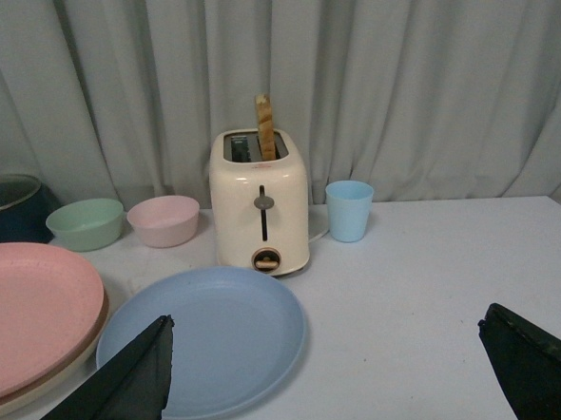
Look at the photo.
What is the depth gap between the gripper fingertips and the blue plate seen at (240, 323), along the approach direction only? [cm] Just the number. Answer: 27.3
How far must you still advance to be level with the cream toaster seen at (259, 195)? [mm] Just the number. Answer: 355
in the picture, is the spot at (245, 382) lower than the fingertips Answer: yes
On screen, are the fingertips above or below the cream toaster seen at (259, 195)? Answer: below
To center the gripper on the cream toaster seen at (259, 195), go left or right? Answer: left
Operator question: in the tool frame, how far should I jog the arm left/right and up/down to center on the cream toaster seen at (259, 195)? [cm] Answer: 3.7 left, 12.6 down
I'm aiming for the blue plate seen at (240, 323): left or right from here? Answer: left
